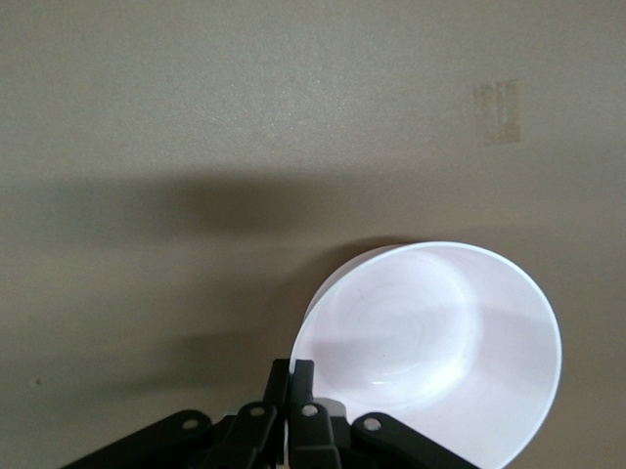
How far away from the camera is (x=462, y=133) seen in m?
0.177

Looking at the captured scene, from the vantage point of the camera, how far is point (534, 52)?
0.172m

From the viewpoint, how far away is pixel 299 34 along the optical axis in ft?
0.524

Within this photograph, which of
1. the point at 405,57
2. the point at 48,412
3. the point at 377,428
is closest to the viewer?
the point at 377,428

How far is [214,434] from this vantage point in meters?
0.113

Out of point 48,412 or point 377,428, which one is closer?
point 377,428

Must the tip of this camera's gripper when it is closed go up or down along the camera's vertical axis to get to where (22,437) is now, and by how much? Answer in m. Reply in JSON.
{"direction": "down", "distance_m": 0.037}

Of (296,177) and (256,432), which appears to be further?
(296,177)

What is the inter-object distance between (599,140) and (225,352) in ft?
0.702

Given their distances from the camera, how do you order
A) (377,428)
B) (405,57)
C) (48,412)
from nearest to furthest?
(377,428) → (405,57) → (48,412)

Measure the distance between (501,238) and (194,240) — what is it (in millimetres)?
152

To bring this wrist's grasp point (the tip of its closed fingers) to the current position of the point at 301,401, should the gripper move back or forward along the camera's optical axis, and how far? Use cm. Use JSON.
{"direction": "back", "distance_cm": 3.7}

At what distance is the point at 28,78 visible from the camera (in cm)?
15.2

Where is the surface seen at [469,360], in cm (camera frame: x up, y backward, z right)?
(-6.3, -19.5, 7.9)

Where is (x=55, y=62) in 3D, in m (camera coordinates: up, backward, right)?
(0.072, -0.152, -0.105)

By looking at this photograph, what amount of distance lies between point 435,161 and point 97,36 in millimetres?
154

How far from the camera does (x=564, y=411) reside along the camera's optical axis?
0.224m

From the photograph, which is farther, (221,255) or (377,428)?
(221,255)

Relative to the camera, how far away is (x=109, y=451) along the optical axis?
9.7 cm

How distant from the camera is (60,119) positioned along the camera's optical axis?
157 mm

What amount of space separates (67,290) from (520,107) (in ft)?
0.748

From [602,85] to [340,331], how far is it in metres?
0.173

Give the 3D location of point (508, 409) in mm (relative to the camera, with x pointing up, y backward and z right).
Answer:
(-79, -174, 89)

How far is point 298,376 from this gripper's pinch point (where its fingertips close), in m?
0.022

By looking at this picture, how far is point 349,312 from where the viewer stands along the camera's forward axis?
18.8 cm

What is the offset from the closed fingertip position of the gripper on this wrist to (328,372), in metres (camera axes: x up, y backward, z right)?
(-0.006, -0.030, 0.017)

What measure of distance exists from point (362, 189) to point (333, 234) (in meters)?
0.025
